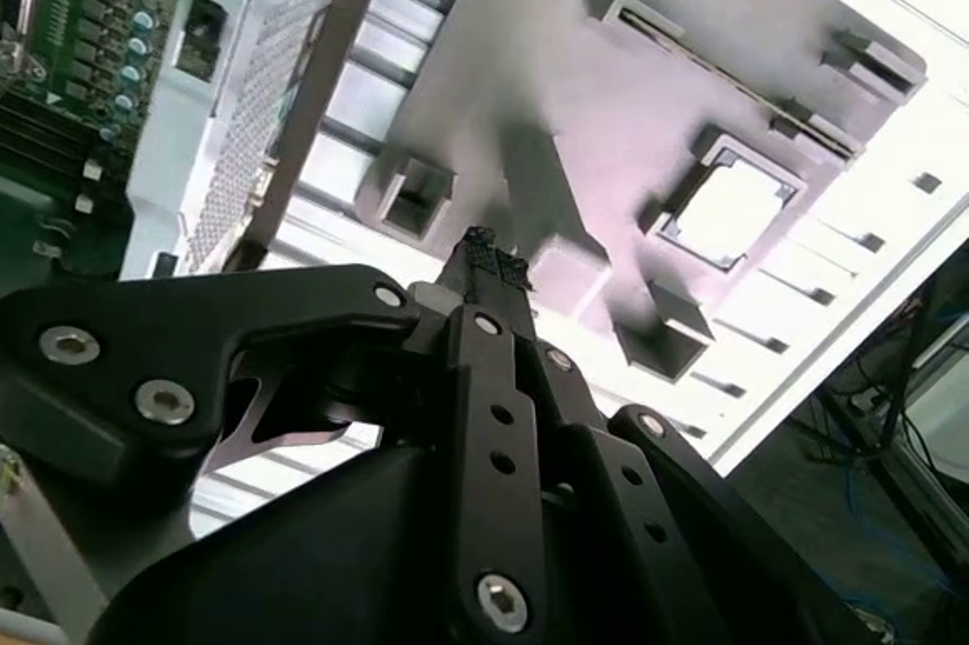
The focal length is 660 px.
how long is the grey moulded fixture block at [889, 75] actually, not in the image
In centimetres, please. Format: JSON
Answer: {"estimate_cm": 4.2}
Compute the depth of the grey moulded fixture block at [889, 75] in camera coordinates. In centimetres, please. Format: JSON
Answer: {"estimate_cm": 30.1}
